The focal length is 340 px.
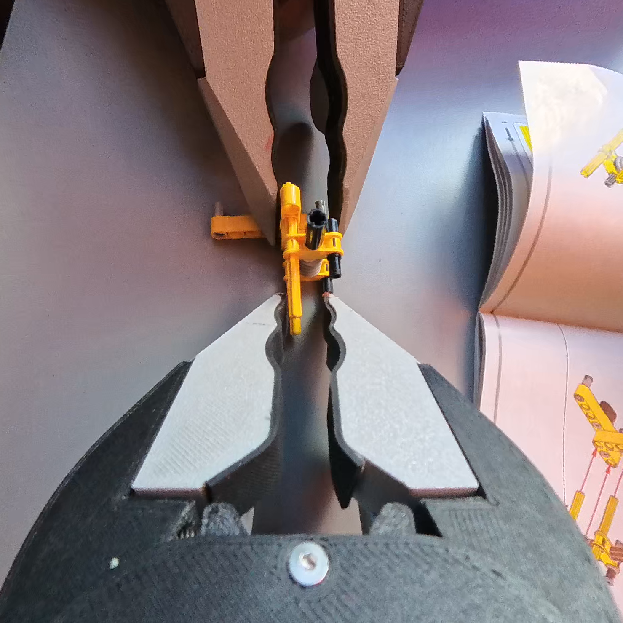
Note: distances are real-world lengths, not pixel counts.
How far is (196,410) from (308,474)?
2.94 inches

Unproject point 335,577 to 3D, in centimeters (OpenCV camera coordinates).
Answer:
(0.3, 3.8, 4.6)

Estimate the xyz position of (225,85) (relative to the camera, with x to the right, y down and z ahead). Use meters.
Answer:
(-0.029, -0.076, 0.119)

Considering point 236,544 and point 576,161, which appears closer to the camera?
point 236,544

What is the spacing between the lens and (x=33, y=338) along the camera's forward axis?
0.144 meters

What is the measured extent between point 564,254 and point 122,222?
192mm

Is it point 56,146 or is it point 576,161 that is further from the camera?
point 56,146

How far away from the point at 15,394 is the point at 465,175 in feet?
0.761

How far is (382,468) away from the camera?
2.58 inches

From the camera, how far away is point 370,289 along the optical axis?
0.160 meters

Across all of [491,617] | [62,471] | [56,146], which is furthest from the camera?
[56,146]

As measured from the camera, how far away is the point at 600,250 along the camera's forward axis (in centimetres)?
13.6

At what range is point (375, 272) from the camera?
0.163 m

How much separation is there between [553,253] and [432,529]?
4.90 inches

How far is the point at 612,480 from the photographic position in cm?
13.8

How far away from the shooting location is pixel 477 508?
6.0 centimetres

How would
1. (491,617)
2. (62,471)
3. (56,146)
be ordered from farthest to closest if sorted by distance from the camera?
(56,146), (62,471), (491,617)

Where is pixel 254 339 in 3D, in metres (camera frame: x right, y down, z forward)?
(-0.018, 0.009, 0.104)

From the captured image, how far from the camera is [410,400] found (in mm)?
83

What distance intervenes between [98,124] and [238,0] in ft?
0.358

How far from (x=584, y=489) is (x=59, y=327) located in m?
0.231

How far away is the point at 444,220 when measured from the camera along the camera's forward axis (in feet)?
0.567

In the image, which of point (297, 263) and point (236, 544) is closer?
point (236, 544)
